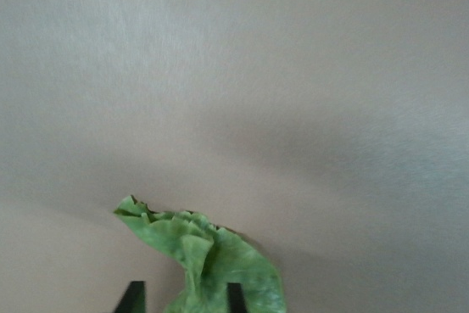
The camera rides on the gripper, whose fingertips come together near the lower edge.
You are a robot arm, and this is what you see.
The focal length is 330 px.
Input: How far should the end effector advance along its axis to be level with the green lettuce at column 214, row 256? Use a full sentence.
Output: The axial distance from the jaws to the green lettuce at column 214, row 256 is 6.7 cm.
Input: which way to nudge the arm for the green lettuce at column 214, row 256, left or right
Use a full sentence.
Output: To grasp the green lettuce at column 214, row 256, the jaws have to slide right.
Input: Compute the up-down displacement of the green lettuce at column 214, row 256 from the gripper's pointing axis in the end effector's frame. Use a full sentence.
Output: Aligning the fingers with the green lettuce at column 214, row 256, as seen in the wrist camera, takes a vertical move of 0.7 cm up.
